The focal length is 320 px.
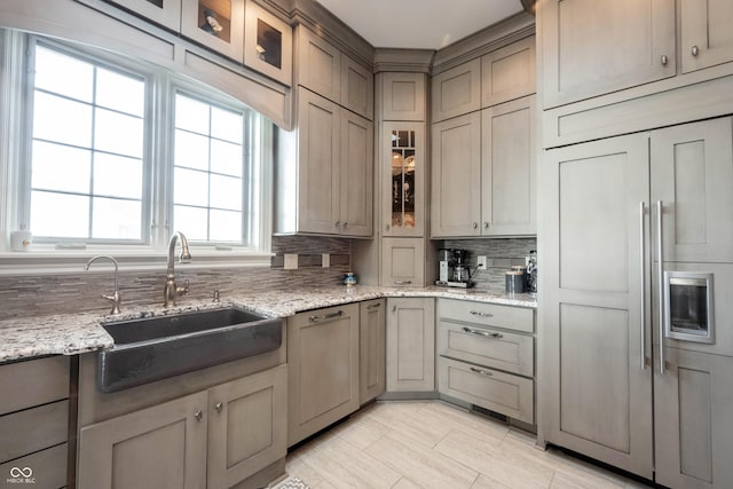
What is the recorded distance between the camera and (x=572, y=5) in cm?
187

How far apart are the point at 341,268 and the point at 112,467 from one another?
81.2 inches

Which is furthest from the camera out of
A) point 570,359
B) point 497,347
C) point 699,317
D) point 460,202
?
point 460,202

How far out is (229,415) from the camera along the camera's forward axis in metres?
1.47

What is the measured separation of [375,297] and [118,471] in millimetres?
1647

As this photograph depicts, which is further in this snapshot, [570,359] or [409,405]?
[409,405]

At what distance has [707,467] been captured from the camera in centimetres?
147

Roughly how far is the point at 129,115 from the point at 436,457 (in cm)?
272

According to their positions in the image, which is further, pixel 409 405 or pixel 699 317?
pixel 409 405

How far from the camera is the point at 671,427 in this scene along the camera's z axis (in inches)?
61.2

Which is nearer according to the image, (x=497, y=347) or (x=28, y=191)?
(x=28, y=191)

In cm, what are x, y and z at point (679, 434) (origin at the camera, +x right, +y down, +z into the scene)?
(152, 92, 154)

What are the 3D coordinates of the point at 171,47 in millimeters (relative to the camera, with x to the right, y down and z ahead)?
(-1061, -1070, 1721)

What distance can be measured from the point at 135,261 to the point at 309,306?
100 cm

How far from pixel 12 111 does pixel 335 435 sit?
2459 mm

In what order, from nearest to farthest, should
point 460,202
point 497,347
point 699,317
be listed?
point 699,317
point 497,347
point 460,202

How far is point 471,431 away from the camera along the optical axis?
2.16 metres

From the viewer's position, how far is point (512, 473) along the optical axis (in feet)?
5.75

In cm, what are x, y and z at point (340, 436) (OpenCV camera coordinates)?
(-17, 127, 209)

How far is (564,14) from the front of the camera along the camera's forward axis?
1902 millimetres

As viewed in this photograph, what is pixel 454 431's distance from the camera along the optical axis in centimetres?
215

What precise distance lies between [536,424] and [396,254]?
1.57 m

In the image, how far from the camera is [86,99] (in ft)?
5.66
